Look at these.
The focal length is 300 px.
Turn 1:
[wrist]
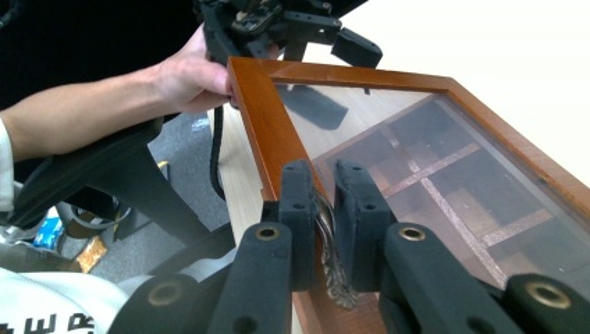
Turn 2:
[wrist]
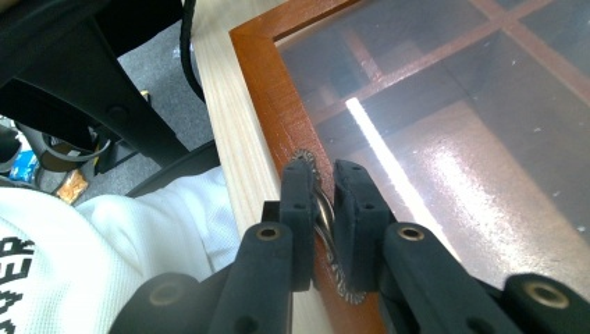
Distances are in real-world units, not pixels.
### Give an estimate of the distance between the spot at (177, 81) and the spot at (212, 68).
My estimate is 1392 mm.

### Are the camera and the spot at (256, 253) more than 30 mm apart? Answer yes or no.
Yes

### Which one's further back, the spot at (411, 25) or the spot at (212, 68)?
The spot at (212, 68) is further away.

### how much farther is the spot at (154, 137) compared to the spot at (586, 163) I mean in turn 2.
It's 300 mm farther away.

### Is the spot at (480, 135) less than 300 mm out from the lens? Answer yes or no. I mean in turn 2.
Yes

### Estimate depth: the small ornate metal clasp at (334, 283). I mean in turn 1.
93 mm from the camera.

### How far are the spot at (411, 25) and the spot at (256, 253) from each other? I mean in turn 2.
It's about 221 mm.

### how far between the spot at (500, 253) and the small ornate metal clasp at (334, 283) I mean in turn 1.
The distance is about 114 mm.

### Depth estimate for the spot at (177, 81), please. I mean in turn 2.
1541 mm from the camera.

